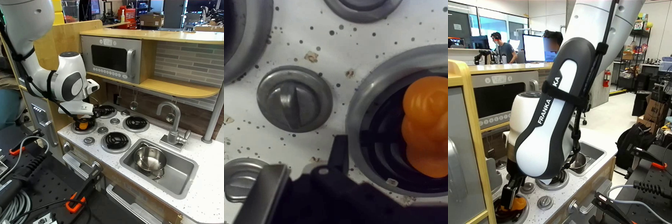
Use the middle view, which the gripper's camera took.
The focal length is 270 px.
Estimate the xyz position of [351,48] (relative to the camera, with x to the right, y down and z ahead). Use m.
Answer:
(0.010, -0.042, 0.177)

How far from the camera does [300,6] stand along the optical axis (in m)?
0.168

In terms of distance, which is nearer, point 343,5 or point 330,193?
point 330,193

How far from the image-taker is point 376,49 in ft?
0.571

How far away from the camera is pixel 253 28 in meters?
0.172

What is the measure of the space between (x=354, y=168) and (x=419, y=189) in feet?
0.187

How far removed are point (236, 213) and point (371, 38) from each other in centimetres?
21.6

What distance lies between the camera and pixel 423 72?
6.45 inches

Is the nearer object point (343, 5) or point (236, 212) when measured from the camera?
point (343, 5)

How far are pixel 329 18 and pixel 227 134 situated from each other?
126 mm

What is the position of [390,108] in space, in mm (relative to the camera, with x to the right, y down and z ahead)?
(36, -2, 175)

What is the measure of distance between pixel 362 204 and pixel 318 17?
0.123 metres

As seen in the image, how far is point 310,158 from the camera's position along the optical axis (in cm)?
23.1

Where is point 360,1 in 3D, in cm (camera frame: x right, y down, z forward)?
(1.4, -6.4, 15.5)

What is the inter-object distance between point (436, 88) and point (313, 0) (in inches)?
3.57

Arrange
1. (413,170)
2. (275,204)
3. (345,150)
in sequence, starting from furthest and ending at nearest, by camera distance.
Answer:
(413,170), (345,150), (275,204)

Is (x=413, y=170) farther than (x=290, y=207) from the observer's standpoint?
Yes

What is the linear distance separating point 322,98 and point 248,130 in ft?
0.232

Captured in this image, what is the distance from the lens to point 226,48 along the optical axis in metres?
0.178

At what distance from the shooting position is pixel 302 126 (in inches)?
8.07

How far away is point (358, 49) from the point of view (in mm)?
176

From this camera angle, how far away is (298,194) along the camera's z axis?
113mm

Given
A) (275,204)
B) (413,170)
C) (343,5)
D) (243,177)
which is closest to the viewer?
(275,204)
